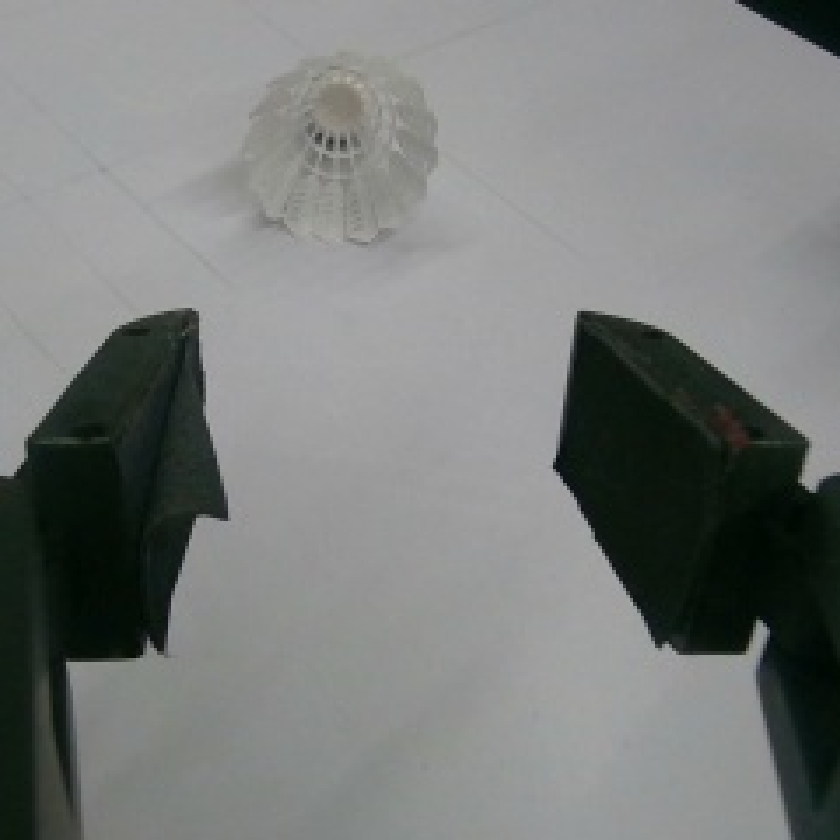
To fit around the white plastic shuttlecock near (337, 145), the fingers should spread 6.1 centimetres.
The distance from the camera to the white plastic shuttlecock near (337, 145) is 25.8 centimetres.
